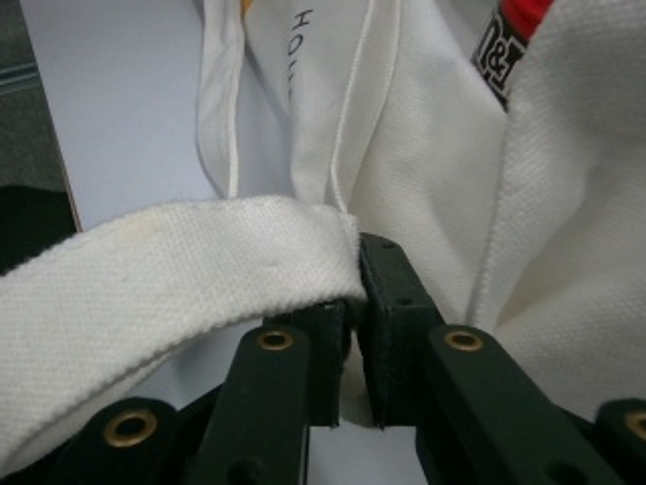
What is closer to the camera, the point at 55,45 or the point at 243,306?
the point at 243,306

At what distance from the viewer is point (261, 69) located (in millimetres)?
208

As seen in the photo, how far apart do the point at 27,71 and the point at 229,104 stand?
1.15 metres

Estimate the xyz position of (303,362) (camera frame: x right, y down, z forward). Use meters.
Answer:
(-0.003, 0.018, 0.065)

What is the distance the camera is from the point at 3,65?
104.7cm

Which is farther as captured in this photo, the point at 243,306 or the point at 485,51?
the point at 485,51

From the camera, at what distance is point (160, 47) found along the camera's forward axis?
219 millimetres

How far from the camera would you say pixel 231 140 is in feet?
0.60

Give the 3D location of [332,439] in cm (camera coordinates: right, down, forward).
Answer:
(0.3, 6.1, 13.7)

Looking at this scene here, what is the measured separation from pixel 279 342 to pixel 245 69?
0.580ft

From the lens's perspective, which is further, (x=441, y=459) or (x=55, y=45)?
(x=55, y=45)

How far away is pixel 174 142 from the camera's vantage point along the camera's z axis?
0.19m

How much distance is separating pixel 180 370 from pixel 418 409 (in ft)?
0.32

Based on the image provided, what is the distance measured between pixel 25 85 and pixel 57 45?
103.7 cm

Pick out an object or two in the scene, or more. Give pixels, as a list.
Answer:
- white webbing strap (140, 304)

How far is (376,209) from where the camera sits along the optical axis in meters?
0.15

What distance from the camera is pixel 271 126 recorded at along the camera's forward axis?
198 millimetres

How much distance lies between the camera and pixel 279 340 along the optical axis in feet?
0.24
